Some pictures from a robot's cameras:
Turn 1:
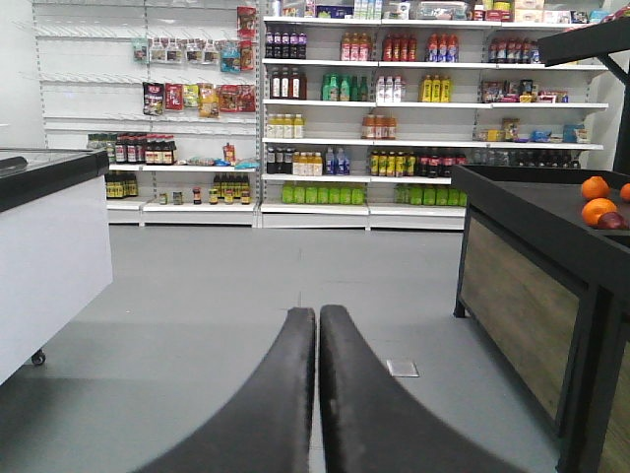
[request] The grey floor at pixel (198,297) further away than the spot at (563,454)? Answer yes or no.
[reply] Yes.
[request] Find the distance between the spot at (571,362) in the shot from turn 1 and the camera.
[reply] Somewhere near 1.34 m.
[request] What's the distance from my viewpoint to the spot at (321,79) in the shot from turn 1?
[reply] 3.97 m, roughly.
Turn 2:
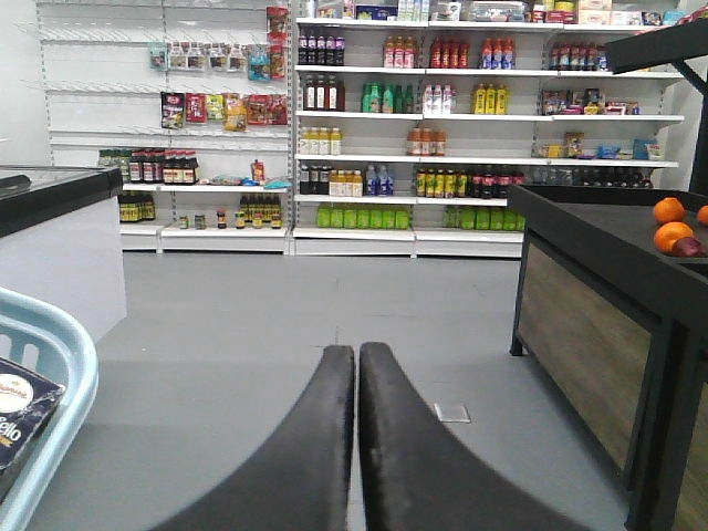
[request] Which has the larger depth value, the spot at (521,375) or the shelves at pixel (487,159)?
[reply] Looks like the shelves at pixel (487,159).
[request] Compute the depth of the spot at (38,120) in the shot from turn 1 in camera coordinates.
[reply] Its depth is about 4.04 m.
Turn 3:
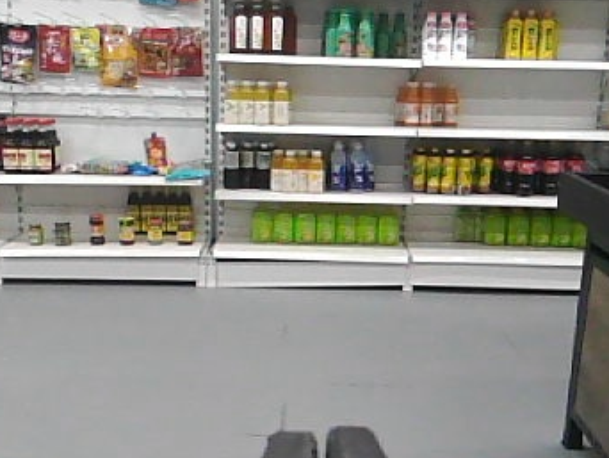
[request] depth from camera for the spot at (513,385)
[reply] I'd say 2.78 m.
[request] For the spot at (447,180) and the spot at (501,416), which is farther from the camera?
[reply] The spot at (447,180), by depth.
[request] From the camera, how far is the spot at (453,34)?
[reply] 3.81 m, roughly.
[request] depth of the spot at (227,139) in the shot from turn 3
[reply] About 4.00 m from the camera.
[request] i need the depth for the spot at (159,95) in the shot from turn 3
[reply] The spot at (159,95) in the shot from turn 3 sits about 4.08 m away.
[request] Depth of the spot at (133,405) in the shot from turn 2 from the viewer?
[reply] Its depth is about 1.95 m.
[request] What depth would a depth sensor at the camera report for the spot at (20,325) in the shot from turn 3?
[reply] 3.32 m, roughly.
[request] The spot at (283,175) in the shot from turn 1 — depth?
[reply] Estimated at 3.88 m.
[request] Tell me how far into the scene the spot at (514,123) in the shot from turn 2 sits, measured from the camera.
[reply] That's 3.99 m.
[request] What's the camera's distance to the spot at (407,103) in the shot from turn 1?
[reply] The spot at (407,103) in the shot from turn 1 sits about 3.75 m away.
